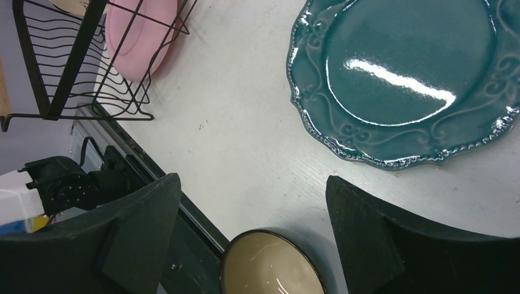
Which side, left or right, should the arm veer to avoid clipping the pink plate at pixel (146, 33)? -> right
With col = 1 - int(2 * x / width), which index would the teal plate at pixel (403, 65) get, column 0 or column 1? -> column 0
